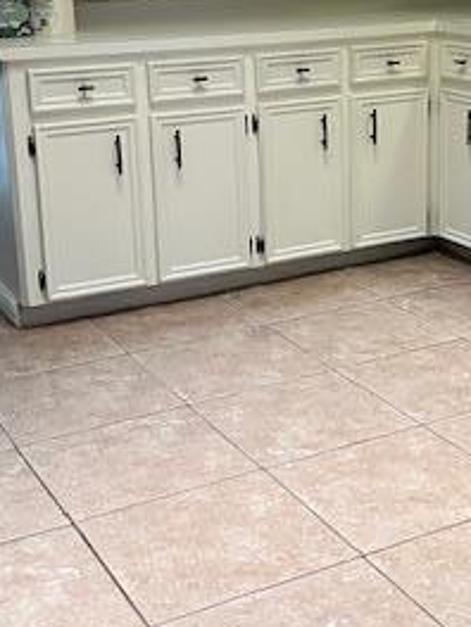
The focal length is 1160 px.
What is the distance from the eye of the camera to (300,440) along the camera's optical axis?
2946mm

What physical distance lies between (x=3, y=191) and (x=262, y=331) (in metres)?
0.95

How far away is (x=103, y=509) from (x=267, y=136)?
5.45 feet

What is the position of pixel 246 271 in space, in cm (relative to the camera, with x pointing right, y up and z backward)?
(4, 15, -408)

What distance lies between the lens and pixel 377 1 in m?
4.51

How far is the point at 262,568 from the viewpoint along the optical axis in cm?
241

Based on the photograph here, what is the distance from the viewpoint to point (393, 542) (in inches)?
96.8

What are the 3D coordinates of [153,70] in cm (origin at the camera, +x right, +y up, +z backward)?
(-26, 78, -367)

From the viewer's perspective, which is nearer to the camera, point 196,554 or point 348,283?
point 196,554

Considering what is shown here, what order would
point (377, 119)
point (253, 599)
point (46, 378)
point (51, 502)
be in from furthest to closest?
point (377, 119), point (46, 378), point (51, 502), point (253, 599)

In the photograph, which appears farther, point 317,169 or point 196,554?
point 317,169

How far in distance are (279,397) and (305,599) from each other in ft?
3.19

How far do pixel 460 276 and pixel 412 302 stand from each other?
34 centimetres

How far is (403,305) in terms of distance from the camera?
388cm

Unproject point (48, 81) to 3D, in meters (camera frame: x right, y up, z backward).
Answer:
(-0.57, 0.71, -3.56)

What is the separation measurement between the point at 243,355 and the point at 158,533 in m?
1.04

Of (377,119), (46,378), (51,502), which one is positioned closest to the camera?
(51,502)

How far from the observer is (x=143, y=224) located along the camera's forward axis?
384cm

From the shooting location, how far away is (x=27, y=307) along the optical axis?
380cm

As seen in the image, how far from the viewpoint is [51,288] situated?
3787 mm

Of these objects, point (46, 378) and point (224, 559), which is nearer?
point (224, 559)

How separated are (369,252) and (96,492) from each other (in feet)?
6.10

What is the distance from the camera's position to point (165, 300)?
4015mm
